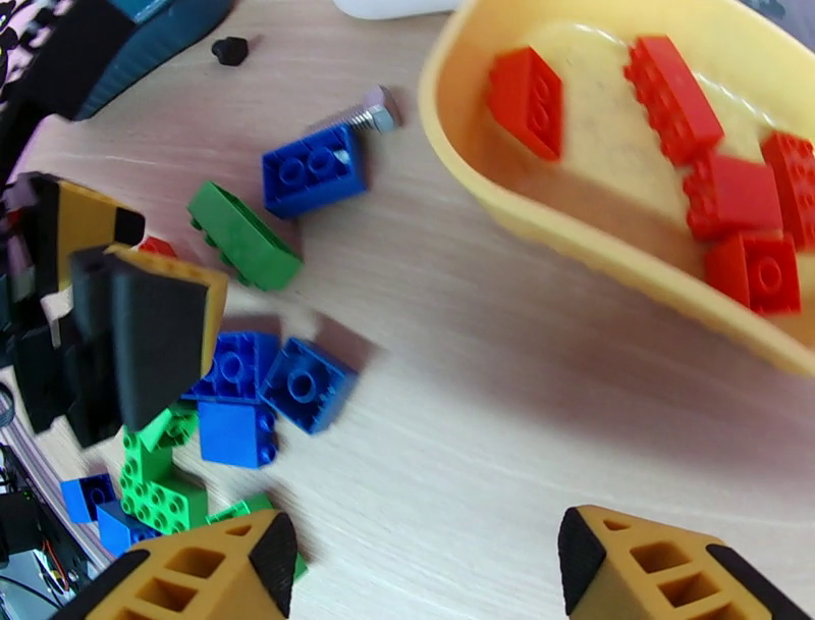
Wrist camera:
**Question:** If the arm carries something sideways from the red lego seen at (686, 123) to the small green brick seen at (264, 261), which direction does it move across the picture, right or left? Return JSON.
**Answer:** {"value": "left"}

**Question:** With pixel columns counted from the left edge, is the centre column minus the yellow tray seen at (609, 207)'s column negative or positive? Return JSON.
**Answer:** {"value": "negative"}

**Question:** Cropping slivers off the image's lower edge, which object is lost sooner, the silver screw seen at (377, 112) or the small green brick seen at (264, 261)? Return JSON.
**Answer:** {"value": "the small green brick"}

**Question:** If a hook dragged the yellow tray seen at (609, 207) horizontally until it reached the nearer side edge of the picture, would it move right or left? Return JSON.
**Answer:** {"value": "right"}

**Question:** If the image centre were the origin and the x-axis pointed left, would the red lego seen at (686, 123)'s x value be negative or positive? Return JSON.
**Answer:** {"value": "negative"}

